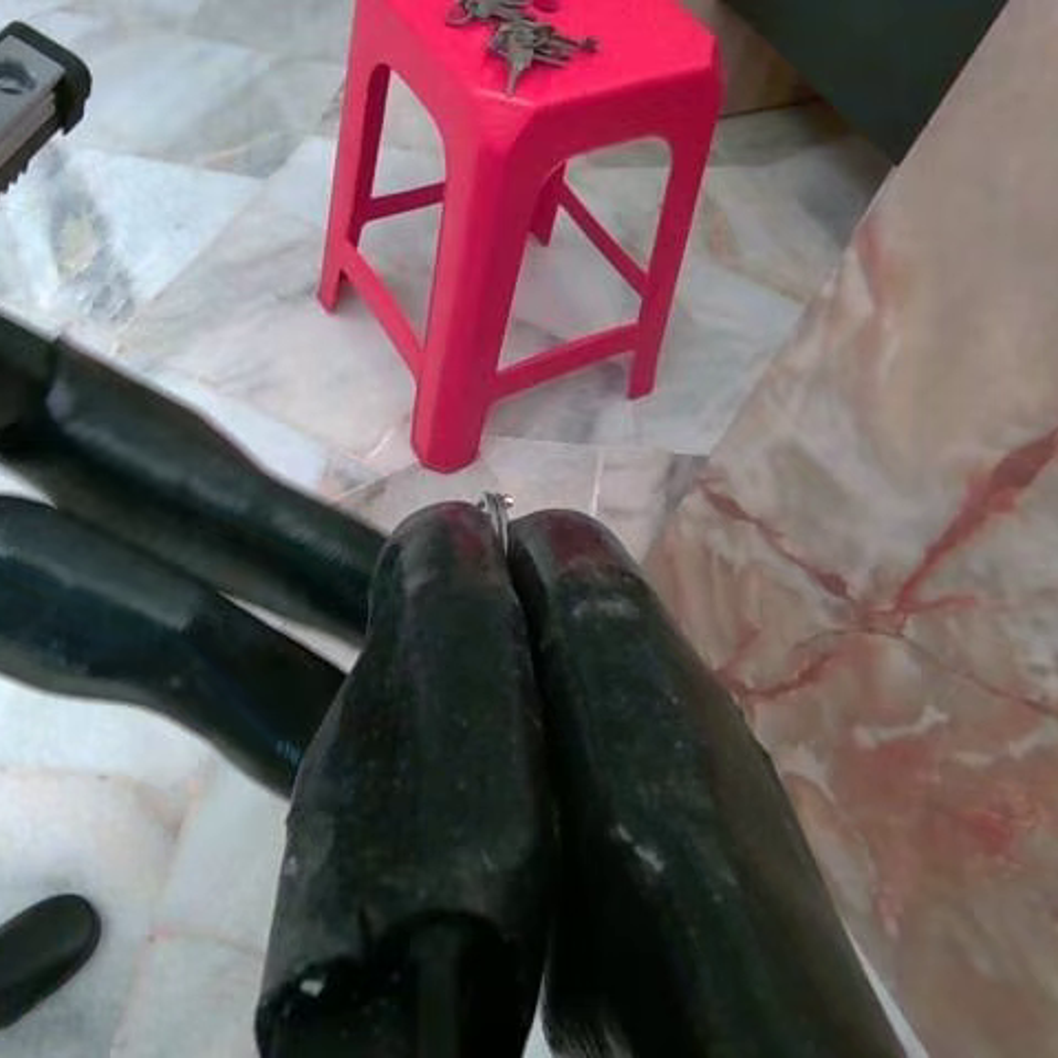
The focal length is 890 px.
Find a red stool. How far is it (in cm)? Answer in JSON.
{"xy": [649, 82], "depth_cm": 75.1}
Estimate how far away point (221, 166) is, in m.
1.256
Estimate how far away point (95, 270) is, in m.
1.120
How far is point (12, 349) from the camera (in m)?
0.128
